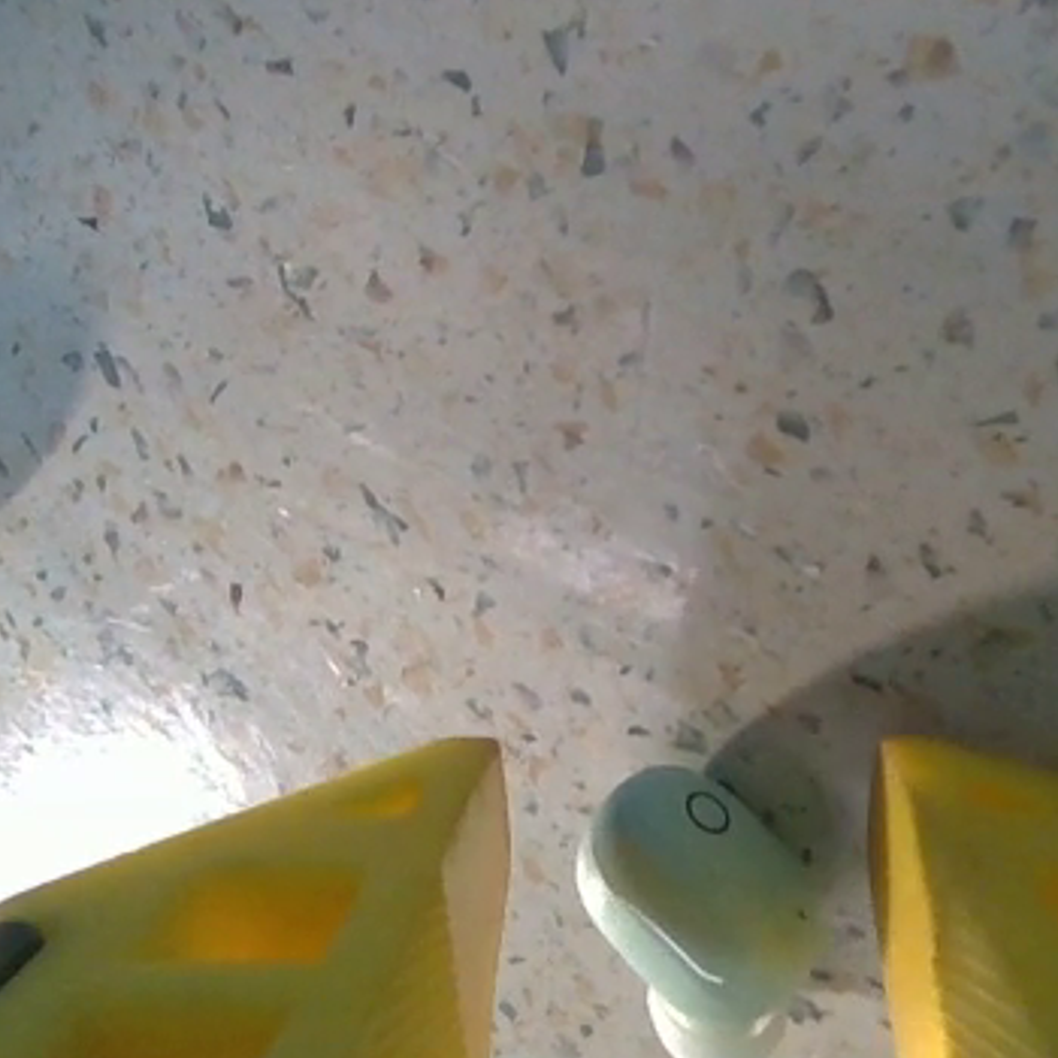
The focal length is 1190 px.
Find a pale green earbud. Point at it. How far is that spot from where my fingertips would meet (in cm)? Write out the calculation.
Where the fingertips would meet: at (686, 799), depth ≈ 9.3 cm
Pale green earbud: at (711, 920), depth ≈ 9.4 cm
Ahead = object depth - fingertip depth = 9.4 - 9.3 = 0.1 cm
Right of the fingertips ≈ 0.2 cm
Down from the fingertips ≈ 1.0 cm
Total distance = sqrt(ahead^2 + right^2 + down^2) = sqrt(0.1^2 + 0.2^2 + 1.0^2) = 1.0 cm
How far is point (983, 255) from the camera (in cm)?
8.4
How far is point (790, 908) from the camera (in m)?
0.10
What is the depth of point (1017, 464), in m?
0.09
